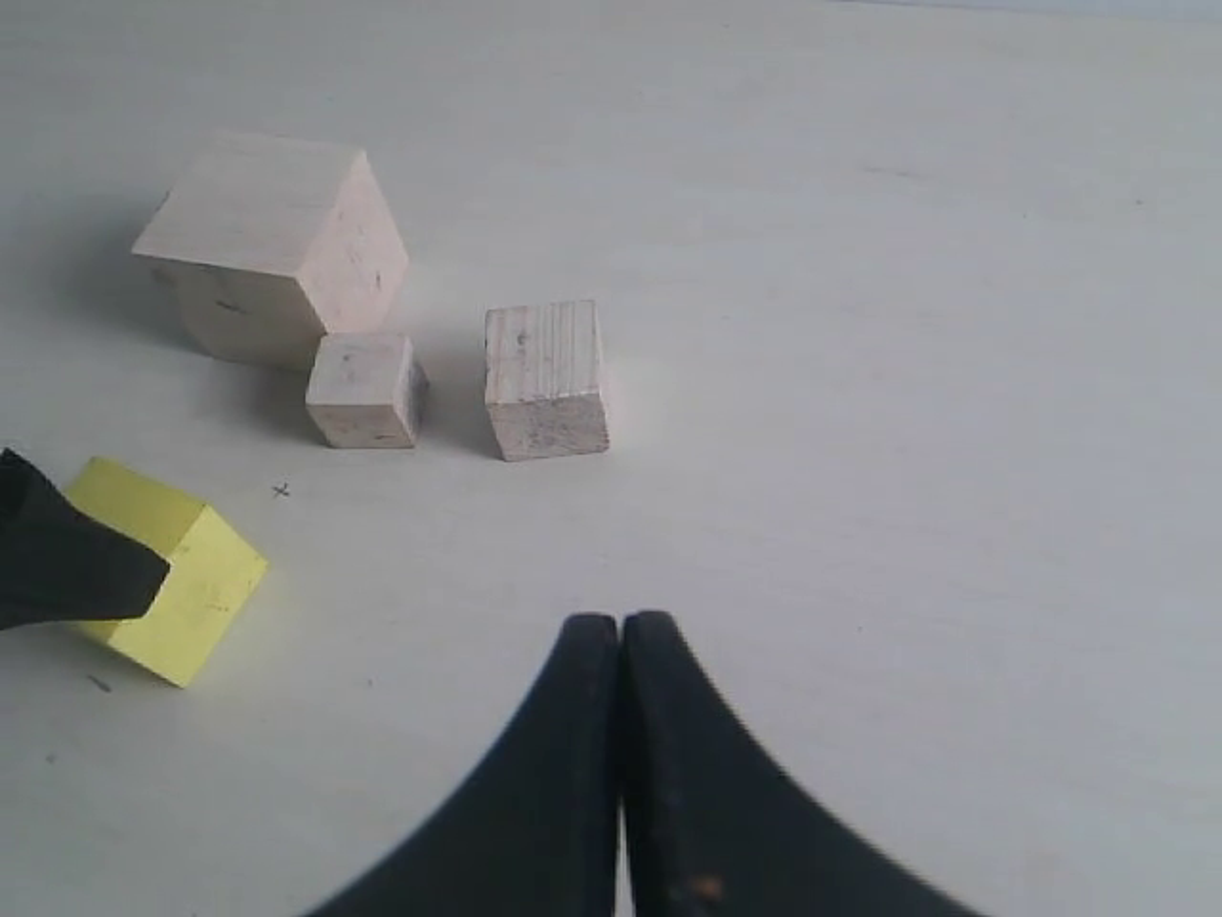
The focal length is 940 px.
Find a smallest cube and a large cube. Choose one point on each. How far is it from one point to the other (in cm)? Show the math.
Smallest cube: at (367, 390), depth ≈ 41.1 cm
Large cube: at (273, 243), depth ≈ 40.8 cm
Offset in the image plane ≈ 7.4 cm
Depth offset = 41.1 - 40.8 = 0.3 cm
Distance = √(offset in the image plane² + depth offset²) = √(7.4² + 0.3²) = 7.4 cm
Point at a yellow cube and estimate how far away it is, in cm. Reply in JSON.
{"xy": [218, 568], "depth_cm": 38.6}
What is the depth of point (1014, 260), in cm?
45.7
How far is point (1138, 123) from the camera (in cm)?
49.7
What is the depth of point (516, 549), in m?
0.406
